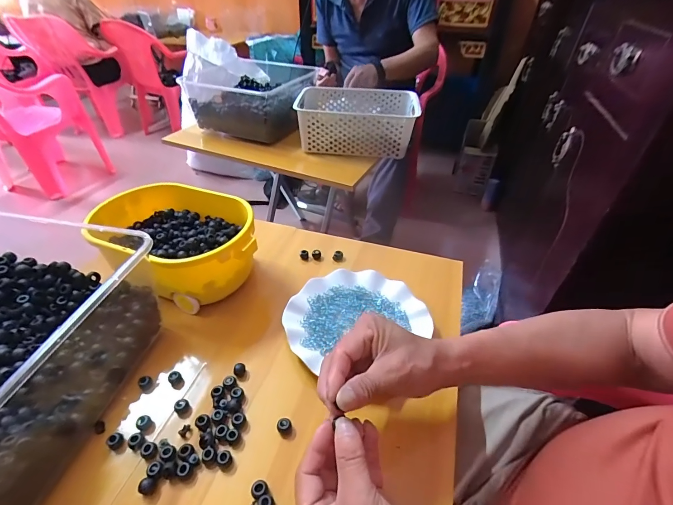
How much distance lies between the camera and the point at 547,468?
30.6cm

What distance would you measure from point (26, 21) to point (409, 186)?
7.337ft

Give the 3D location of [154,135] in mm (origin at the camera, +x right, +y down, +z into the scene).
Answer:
(-1293, -820, 2386)

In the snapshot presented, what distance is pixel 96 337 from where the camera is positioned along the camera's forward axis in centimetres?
39.3

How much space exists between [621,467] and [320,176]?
2.305 ft

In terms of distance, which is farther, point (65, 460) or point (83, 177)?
point (83, 177)

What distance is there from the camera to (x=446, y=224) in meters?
1.601

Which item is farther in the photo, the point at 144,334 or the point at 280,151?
the point at 280,151

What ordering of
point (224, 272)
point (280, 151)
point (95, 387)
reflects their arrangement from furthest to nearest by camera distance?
point (280, 151), point (224, 272), point (95, 387)

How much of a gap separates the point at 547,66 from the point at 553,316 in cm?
118.4

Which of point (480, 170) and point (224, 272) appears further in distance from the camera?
point (480, 170)

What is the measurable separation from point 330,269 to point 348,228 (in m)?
0.978

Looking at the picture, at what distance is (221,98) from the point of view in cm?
89.6

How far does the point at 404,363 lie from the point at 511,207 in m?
1.608

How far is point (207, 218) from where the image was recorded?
0.543 meters

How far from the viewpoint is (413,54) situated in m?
1.209

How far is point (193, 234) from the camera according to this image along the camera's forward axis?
50.1 centimetres

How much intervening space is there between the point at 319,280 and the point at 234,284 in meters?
0.122

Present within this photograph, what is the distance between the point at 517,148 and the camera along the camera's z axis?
1540mm

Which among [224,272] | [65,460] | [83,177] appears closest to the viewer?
[65,460]

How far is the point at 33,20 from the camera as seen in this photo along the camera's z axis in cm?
182.5

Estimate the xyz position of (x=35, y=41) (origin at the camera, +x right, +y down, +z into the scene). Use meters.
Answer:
(-1.723, -1.199, 1.922)

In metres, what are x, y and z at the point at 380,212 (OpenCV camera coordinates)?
(0.188, -0.172, 1.499)
